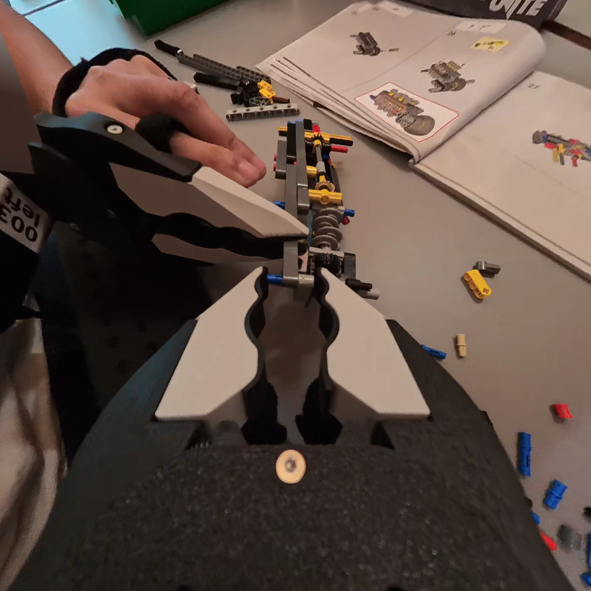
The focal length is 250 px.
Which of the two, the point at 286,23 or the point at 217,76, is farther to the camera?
the point at 286,23

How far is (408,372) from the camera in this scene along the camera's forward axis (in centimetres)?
7.3

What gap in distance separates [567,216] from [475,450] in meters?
0.262

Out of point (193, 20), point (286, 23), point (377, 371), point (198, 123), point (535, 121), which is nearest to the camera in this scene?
point (377, 371)

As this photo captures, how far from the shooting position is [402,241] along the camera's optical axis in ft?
0.719

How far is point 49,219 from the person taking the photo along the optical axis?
15.6 cm

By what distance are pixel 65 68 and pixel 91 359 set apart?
20.7 cm

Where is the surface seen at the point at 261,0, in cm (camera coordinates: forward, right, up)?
(39.1, -5.3, 46.5)

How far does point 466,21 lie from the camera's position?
0.293m

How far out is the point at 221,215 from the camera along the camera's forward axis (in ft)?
0.427

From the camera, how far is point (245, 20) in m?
0.374

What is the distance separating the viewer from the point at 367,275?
21.0cm

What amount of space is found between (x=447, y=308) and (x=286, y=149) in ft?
0.575

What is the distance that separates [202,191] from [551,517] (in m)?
0.266

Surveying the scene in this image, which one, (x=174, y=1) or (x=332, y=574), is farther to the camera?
(x=174, y=1)

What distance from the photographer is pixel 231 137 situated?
0.466 ft

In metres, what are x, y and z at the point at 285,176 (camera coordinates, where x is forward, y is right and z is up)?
(0.178, -0.007, 0.086)

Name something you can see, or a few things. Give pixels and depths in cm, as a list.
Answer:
- grey end beam (292, 271): 12.7 cm
